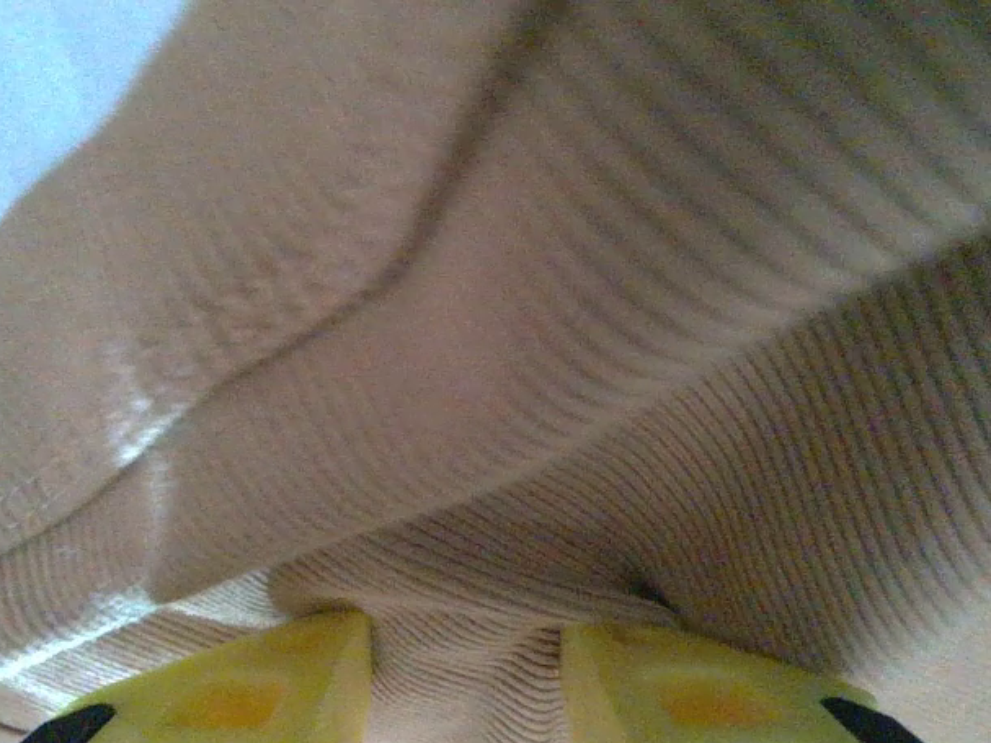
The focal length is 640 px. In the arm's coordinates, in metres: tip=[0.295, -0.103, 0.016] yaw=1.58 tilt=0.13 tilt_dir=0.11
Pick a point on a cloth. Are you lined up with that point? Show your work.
Cloth: at (492, 322)
Going straight down, the gripper lands at: (464, 636)
Offset right in the picture ~ 0.002 m
Offset up in the picture ~ 0.052 m
Picture right, in the arm's axes = (cos(yaw), sin(yaw)) = (cos(1.58), sin(1.58)) = (-0.009, 1.000)
Picture up, in the arm's axes = (-sin(yaw), cos(yaw)) = (-1.000, -0.009)
Move = offset right * picture right + offset up * picture up = 0.002 * (-0.009, 1.000) + 0.052 * (-1.000, -0.009) = (-0.052, 0.002) m
New position = tip + move = (0.295, -0.103) + (-0.052, 0.002) = (0.243, -0.101) m
Distance to move = sqrt((-0.052)**2 + 0.002**2) = 0.052 m
Lined up (within 0.02 m)? 0.052 >= 0.02, so no
